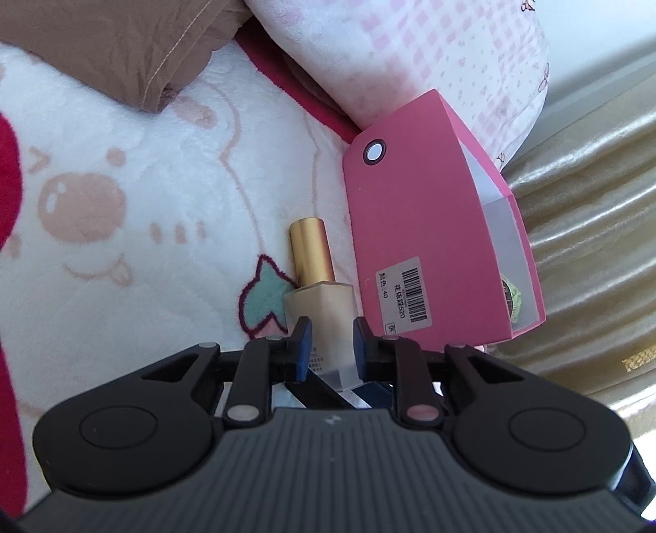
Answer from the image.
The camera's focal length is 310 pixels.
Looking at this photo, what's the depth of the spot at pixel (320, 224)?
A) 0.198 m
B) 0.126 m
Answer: A)
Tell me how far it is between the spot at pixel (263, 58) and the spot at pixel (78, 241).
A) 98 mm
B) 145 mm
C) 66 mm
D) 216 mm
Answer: D)
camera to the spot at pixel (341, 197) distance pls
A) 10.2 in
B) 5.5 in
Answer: A)
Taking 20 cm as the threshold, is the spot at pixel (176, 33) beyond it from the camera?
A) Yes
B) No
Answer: B)
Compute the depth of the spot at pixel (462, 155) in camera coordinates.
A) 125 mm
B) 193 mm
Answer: B)
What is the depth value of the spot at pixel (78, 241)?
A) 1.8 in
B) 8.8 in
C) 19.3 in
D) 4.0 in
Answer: D)
